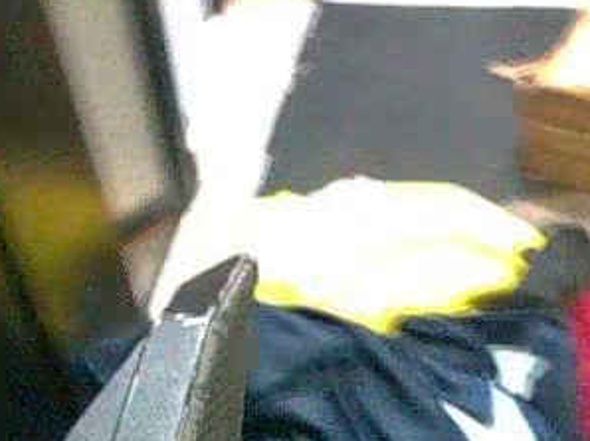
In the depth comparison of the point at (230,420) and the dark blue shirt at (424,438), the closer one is the point at (230,420).
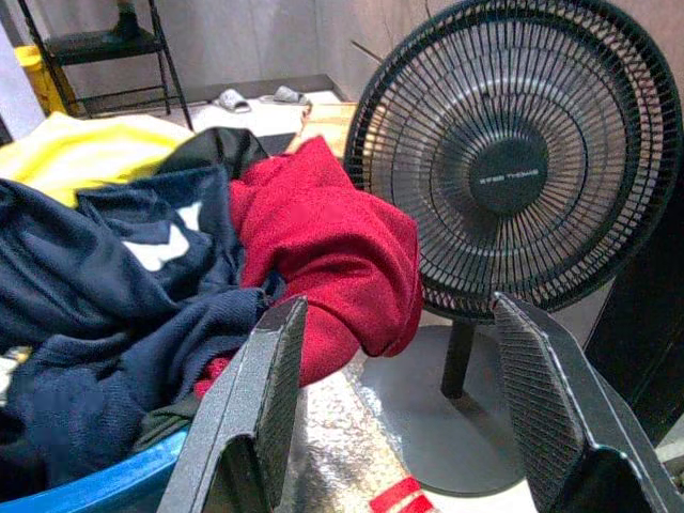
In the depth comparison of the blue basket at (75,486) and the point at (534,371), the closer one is the point at (534,371).
